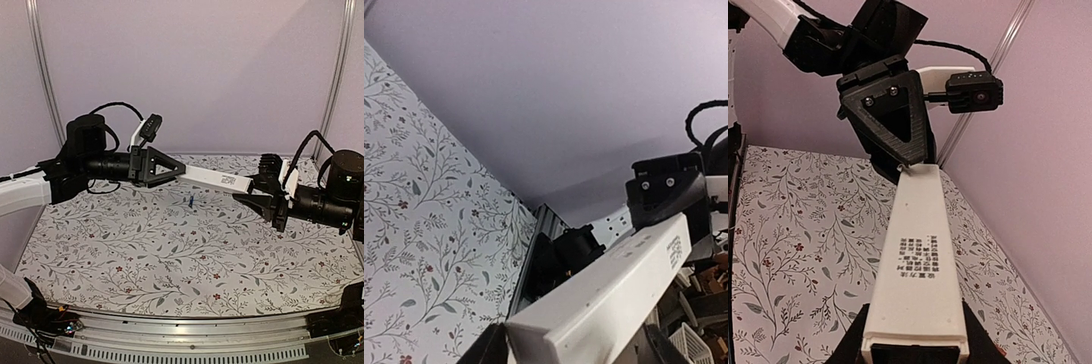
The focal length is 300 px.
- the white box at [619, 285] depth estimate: 11 centimetres
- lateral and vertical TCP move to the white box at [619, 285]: right 2 centimetres, up 1 centimetre
